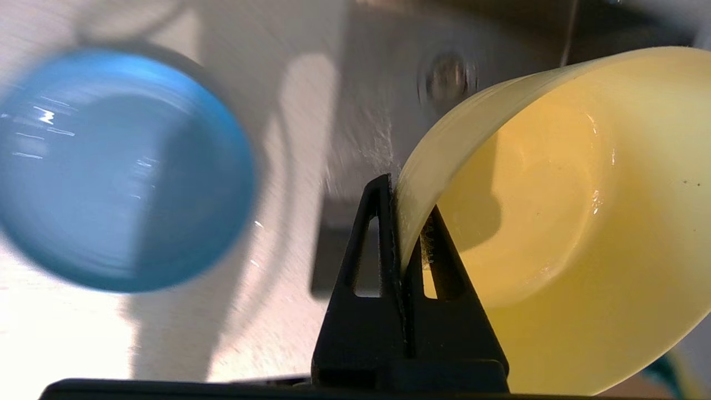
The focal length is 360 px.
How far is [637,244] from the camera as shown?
0.468 feet

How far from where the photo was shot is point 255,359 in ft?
1.311

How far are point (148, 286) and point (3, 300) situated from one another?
11.4 cm

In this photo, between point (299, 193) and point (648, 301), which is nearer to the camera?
point (648, 301)

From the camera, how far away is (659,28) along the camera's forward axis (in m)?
0.487

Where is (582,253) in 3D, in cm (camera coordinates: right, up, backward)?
(9.7, -2.1, -15.5)

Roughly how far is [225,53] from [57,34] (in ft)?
0.392

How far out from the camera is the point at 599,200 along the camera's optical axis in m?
0.151

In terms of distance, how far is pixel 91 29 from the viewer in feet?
0.910

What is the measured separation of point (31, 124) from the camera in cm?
27.2

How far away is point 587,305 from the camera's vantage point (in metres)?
0.147

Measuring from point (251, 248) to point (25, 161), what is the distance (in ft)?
0.627

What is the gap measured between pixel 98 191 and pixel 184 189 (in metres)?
0.067

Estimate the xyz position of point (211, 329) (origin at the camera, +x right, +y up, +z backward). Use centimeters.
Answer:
(-15.1, -13.0, -37.3)

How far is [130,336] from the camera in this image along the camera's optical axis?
0.346m

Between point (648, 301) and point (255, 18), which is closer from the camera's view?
point (648, 301)

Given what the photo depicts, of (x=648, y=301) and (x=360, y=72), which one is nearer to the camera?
(x=648, y=301)

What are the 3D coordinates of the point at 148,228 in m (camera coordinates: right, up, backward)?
(-0.187, -0.022, -0.322)

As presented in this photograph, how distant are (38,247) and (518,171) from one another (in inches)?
14.11

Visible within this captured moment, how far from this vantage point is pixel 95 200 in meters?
0.303
